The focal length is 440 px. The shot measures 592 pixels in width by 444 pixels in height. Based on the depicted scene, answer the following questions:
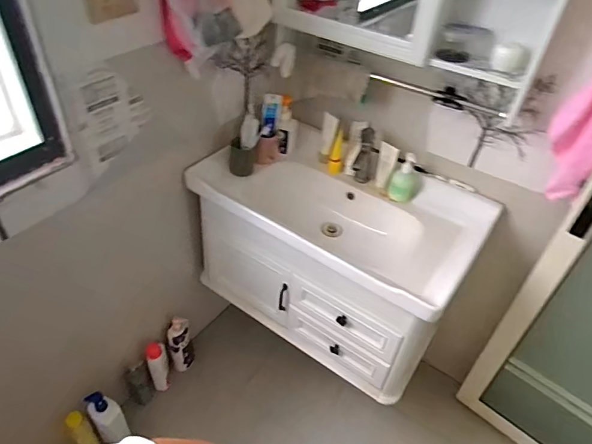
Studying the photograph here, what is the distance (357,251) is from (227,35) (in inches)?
28.06

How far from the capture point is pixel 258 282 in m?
1.364

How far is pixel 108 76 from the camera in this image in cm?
93.4

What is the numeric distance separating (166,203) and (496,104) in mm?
971

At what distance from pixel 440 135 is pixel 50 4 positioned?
3.236 ft

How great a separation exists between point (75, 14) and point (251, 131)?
0.555 meters

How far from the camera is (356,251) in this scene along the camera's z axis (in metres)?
1.349

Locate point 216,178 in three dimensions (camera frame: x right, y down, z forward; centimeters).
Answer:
(-23.7, -13.0, 129.5)

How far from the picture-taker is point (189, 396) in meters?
1.649

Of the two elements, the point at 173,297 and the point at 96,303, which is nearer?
the point at 96,303

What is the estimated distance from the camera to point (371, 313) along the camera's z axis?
116.5 cm

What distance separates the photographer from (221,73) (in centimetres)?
126.5

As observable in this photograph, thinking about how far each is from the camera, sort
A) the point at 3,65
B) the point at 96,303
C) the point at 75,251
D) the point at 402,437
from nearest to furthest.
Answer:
1. the point at 3,65
2. the point at 75,251
3. the point at 96,303
4. the point at 402,437

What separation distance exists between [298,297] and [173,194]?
50.1 cm

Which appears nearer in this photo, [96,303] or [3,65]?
[3,65]

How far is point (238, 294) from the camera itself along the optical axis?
4.752 ft

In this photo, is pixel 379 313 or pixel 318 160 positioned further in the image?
pixel 318 160

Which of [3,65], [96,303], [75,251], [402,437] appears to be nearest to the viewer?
[3,65]

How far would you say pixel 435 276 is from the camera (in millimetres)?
1117

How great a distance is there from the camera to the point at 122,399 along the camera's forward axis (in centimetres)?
153.4

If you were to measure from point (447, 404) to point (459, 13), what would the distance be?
1.293 m

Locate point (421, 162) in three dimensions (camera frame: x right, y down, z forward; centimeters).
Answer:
(36.8, -17.3, 129.9)

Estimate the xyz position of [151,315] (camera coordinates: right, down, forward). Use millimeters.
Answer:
(-515, 334, 1535)
